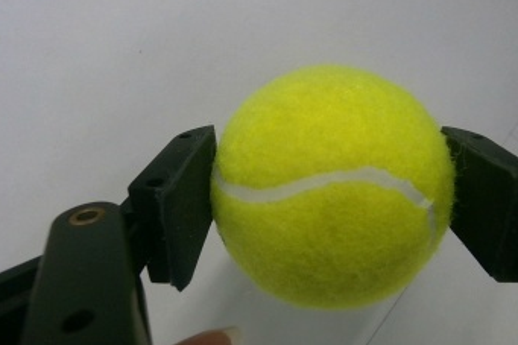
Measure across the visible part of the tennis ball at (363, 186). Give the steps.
Actual span ≈ 6.8 cm
Edge pixels: (211, 186), (453, 186)
Span in pixels = 453 - 211 = 242 px
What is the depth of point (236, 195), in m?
0.088
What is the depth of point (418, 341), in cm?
14.9
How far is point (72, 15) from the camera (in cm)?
18.0
